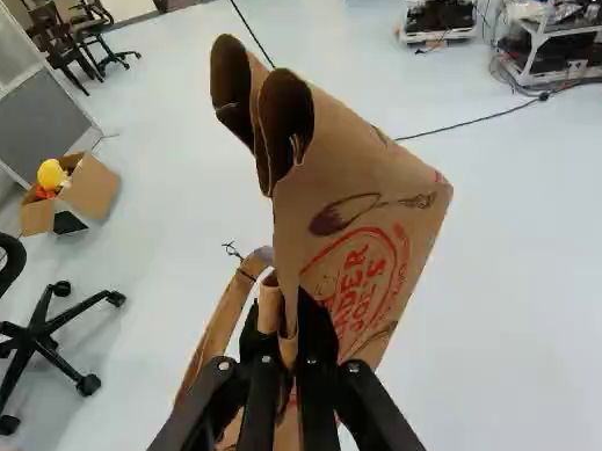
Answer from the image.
which nearer the spot at column 202, row 144 or the spot at column 211, row 222 = the spot at column 211, row 222
farther target (the spot at column 461, row 175, the spot at column 270, row 368) = the spot at column 461, row 175
the spot at column 203, row 26-the spot at column 273, row 388 closer to camera = the spot at column 273, row 388
distance camera to the spot at column 465, row 247 = 1.1 m
